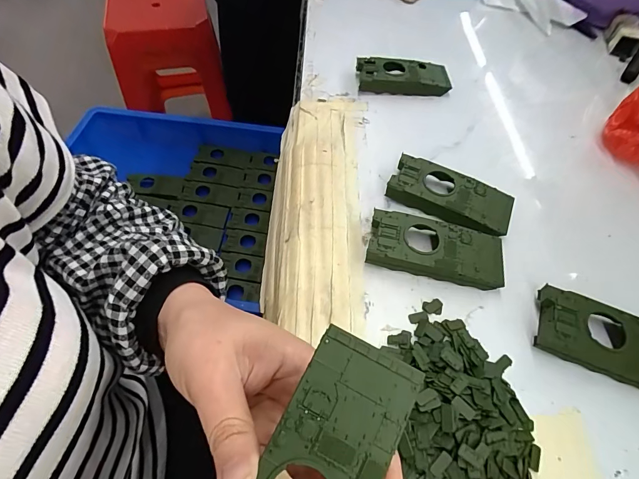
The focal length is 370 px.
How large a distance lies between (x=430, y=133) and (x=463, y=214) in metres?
0.119

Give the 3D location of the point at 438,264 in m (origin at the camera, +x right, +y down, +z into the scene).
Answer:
(0.089, 0.019, 0.275)

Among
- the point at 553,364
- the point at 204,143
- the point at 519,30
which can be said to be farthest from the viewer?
the point at 204,143

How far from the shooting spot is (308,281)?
275mm

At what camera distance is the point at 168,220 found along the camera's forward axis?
0.317 meters

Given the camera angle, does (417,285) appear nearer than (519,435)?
No

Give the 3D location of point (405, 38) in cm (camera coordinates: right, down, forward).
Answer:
(15.6, -36.4, 66.5)

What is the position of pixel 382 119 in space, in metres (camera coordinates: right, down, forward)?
(0.068, -0.129, 0.397)

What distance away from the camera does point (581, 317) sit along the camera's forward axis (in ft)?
0.829

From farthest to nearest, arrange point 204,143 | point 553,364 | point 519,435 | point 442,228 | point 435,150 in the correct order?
point 204,143, point 435,150, point 442,228, point 553,364, point 519,435

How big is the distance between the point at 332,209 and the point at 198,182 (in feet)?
1.473

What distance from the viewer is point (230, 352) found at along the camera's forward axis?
0.590ft

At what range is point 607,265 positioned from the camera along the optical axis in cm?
40.1

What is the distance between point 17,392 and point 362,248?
22.7cm

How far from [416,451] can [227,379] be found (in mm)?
121

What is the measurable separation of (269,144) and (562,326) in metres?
0.583

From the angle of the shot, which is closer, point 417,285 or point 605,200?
point 417,285

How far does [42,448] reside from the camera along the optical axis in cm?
17.4

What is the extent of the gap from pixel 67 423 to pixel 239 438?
0.102 metres

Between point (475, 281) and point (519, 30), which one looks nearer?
point (475, 281)

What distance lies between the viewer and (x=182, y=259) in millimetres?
242

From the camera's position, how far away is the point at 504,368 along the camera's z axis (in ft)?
0.824

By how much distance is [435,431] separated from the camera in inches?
8.58
